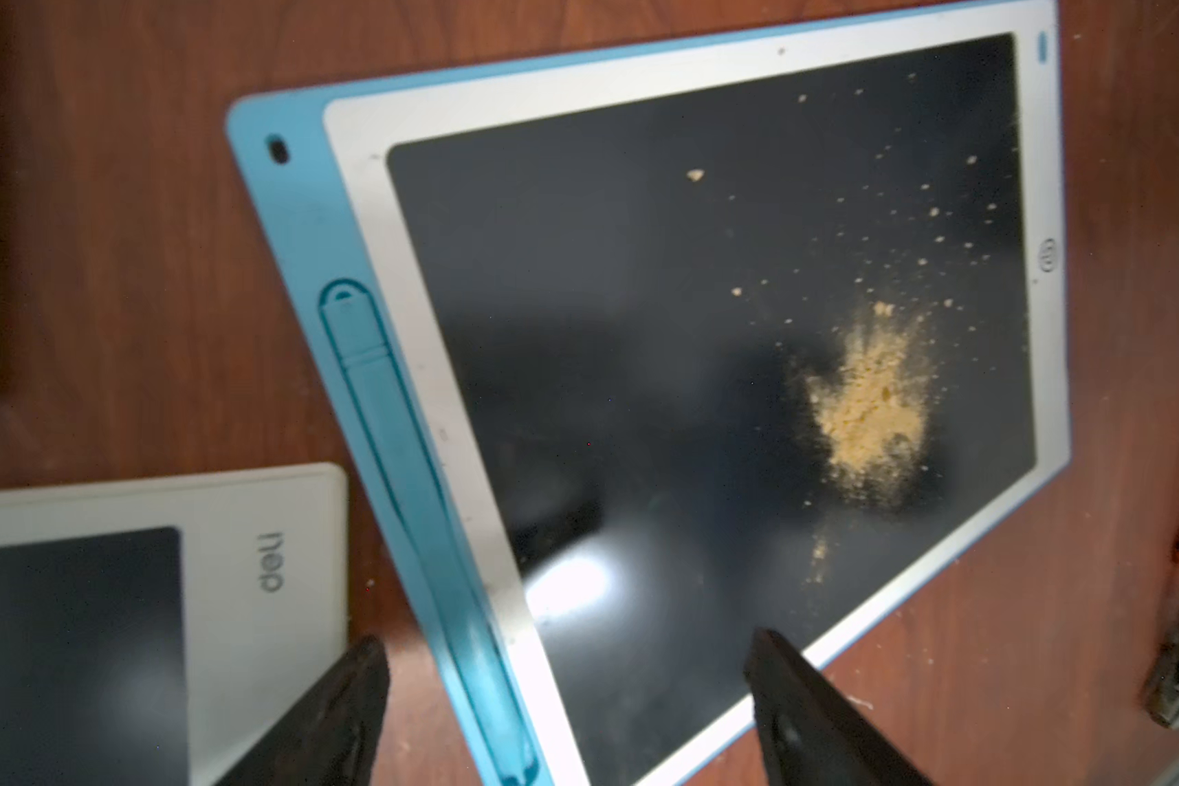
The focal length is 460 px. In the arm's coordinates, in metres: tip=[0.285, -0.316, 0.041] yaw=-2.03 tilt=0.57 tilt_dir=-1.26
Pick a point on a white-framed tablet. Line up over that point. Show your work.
White-framed tablet: at (135, 612)
Where the gripper would land: (533, 593)
Offset right in the picture ≈ -0.077 m
Offset up in the picture ≈ 0.012 m, after correcting for the viewing angle (in raw pixels, the point is below the landing spot)
Picture right, in the arm's axes = (cos(yaw), sin(yaw)) = (cos(-2.03), sin(-2.03)) = (-0.443, -0.896)
Picture up, in the arm's axes = (-sin(yaw), cos(yaw)) = (0.896, -0.443)
Move = offset right × picture right + offset up × picture up = -0.077 × (-0.443, -0.896) + 0.012 × (0.896, -0.443) = (0.045, 0.064) m
Goal = tip + move = (0.285, -0.316) + (0.045, 0.064) = (0.330, -0.252) m
Length of the move = √(0.045² + 0.064²) = 0.078 m
Lined up already (within 0.02 m)? 0.078 ≥ 0.02, so no
